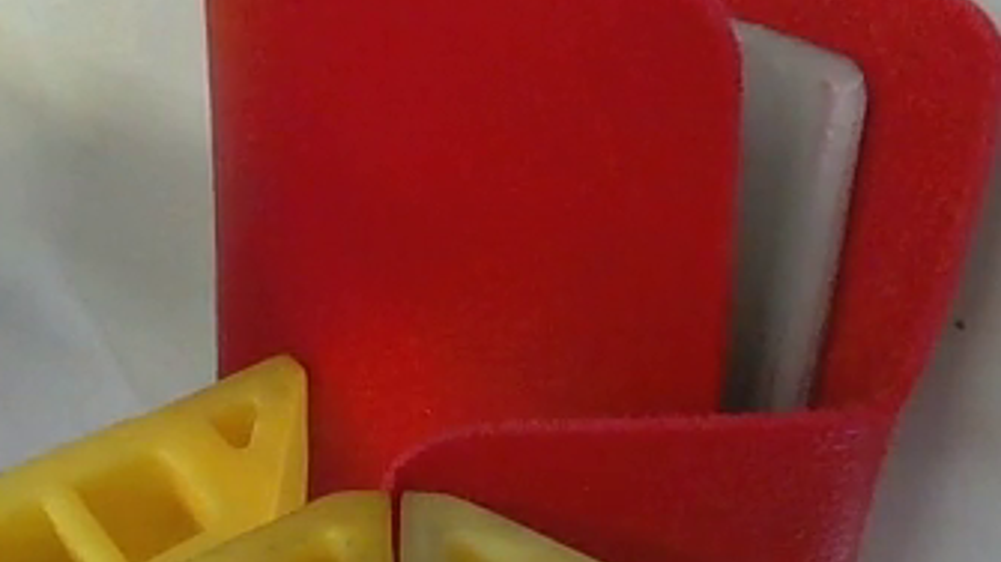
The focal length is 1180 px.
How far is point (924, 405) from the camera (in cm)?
10.0
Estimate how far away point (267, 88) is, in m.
0.123
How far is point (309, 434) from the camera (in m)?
0.135
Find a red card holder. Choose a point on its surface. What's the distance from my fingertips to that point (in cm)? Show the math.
Where the fingertips would meet: pixel (396, 551), depth ≈ 9.4 cm
Red card holder: pixel (476, 94), depth ≈ 10.5 cm
Ahead = object depth − fingertip depth = 10.5 − 9.4 = 1.1 cm
Right of the fingertips ≈ 0.7 cm
Down from the fingertips ≈ -3.7 cm
Distance = √(ahead² + right² + down²) = √(1.1² + 0.7² + (-3.7)²) = 3.9 cm
